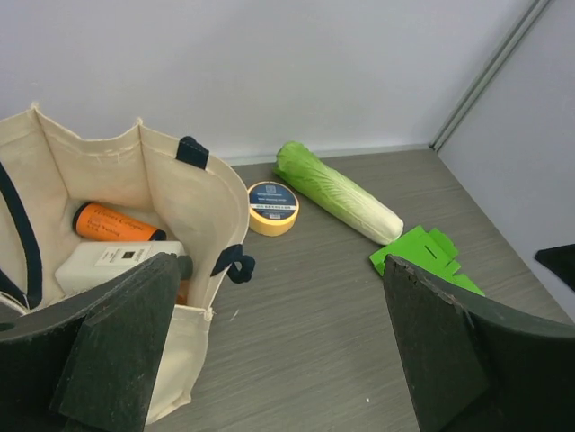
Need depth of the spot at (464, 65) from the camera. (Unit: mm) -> around 836 mm
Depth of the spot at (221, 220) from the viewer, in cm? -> around 46.1 cm
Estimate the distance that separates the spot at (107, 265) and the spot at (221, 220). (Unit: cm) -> around 17.4 cm
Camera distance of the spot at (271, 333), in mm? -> around 558 mm
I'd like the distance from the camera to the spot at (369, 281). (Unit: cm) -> around 66.5 cm
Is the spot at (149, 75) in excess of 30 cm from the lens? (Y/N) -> Y
